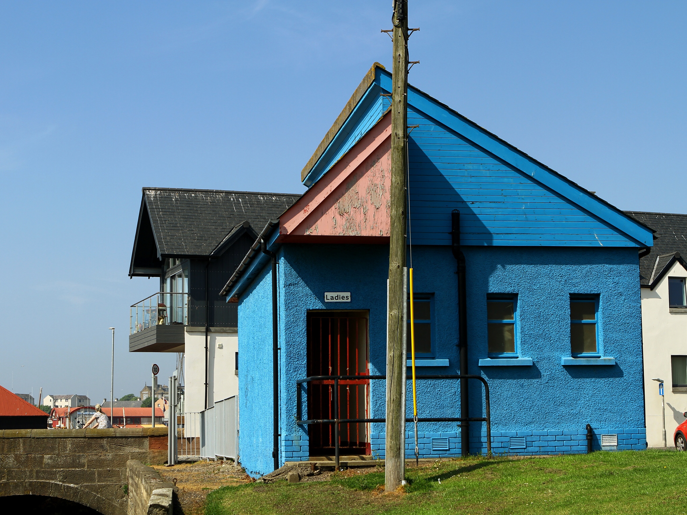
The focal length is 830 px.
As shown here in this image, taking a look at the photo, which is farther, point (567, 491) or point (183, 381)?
point (183, 381)

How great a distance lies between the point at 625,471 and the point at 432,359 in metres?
3.84

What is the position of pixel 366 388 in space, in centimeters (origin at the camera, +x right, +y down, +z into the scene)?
(37, 210, 1332)

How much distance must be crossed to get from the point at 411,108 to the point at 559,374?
16.5 ft

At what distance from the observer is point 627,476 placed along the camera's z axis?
32.2 ft

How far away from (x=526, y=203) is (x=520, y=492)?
6002 mm

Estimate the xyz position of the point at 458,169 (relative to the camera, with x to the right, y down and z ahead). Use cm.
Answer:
(192, -148, 1397)

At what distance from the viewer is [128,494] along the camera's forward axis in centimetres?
1736

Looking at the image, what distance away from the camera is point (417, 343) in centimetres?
1348

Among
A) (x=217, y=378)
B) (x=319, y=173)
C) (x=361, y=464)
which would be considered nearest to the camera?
(x=361, y=464)

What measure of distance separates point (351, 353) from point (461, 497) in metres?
4.70

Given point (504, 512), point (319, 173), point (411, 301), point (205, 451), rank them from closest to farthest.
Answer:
point (504, 512)
point (411, 301)
point (319, 173)
point (205, 451)

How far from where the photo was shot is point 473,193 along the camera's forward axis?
14.0 meters

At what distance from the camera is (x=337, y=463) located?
11828mm

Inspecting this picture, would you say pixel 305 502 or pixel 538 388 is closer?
pixel 305 502

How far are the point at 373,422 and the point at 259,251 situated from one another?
11.1 ft

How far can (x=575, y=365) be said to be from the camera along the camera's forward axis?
44.9 ft

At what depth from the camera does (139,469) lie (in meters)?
14.3

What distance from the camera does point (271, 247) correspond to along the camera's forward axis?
1313 centimetres

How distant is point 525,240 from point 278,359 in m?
4.54

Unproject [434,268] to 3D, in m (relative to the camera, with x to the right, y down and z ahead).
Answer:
(1.47, 0.18, 13.56)

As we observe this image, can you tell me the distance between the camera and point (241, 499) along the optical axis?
10.8m

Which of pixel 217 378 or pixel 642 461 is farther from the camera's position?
pixel 217 378
